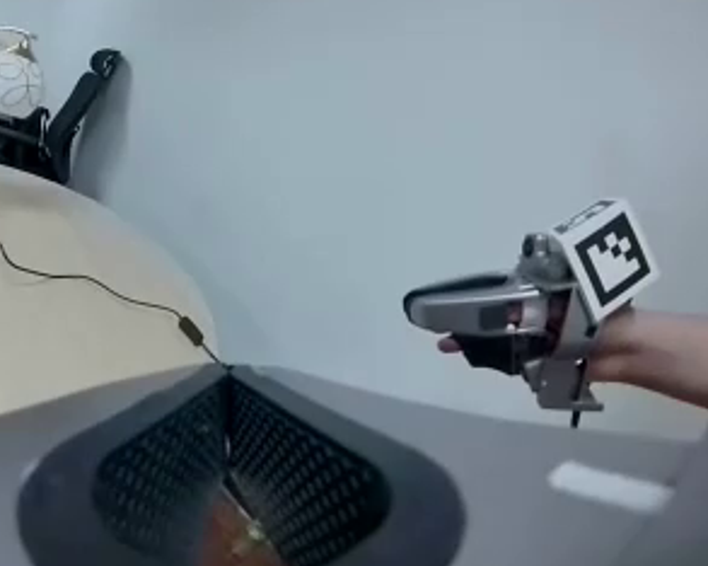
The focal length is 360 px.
How far does point [177, 366] lie from the point of view of this shot?
A: 0.835 metres
B: 1.254 metres
C: 0.556 metres
C

What's the extra depth of point [136, 37] beyond point [308, 289]?
A: 2.232 metres
B: 1.083 metres
C: 0.255 metres
D: 0.525 metres
C

Let me check the distance from point [189, 97] to point [286, 267].
A: 1.669 metres
B: 0.802 metres
B

Estimate the real-world distance between point [308, 289] and point [136, 37].
A: 1.048 metres
B: 0.710 metres
C: 1.548 metres
C

depth of point [189, 97]
A: 1.198 metres
B: 0.672 metres
A

What's the camera's distance to point [457, 376]?
A: 0.926 metres
B: 1.507 metres
A

closer to camera: point [286, 267] or point [460, 327]?
A: point [286, 267]
B: point [460, 327]
B

